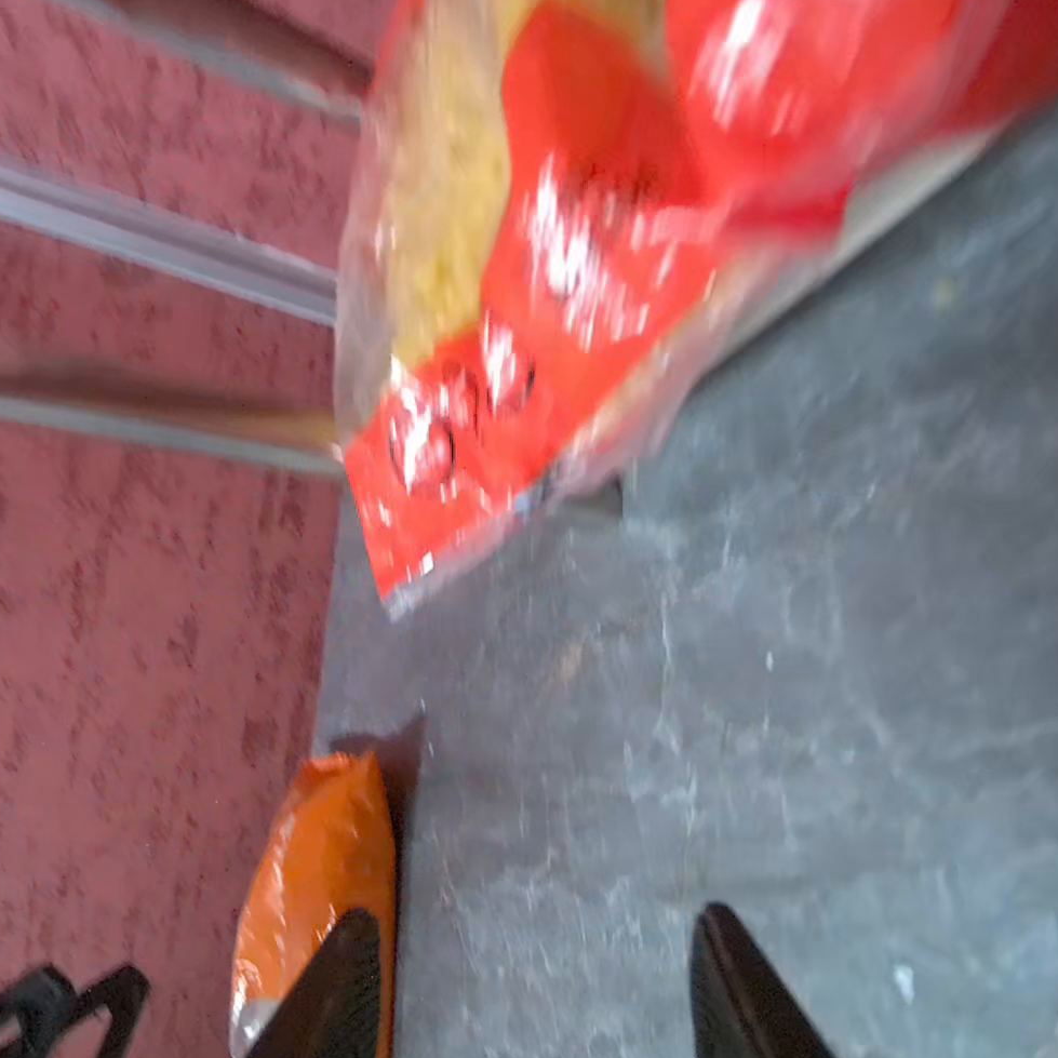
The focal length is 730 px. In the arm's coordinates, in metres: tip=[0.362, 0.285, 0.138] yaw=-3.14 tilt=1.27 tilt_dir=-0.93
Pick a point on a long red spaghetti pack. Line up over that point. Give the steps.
Long red spaghetti pack: at (604, 18)
Going straight down, the gripper lands at: (1050, 918)
Gap right in the picture ≈ 0.029 m, ignoring height (the point only appears left of the landing spot because of the viewpoint)
Gap up in the picture ≈ 0.135 m
Picture right, in the arm's axes = (cos(yaw), sin(yaw)) = (cos(-3.14), sin(-3.14)) = (-1.000, -0.002)
Picture up, in the arm's axes = (-sin(yaw), cos(yaw)) = (0.002, -1.000)
Move = gap right · picture right + gap up · picture up = 0.029 · (-1.000, -0.002) + 0.135 · (0.002, -1.000) = (-0.029, -0.135) m
Goal = tip + move = (0.362, 0.285) + (-0.029, -0.135) = (0.333, 0.150) m
Distance to move = √((-0.029)² + (-0.135)²) = 0.138 m
Lined up before moving (within 0.02 m)? 0.138 ≥ 0.02, so no
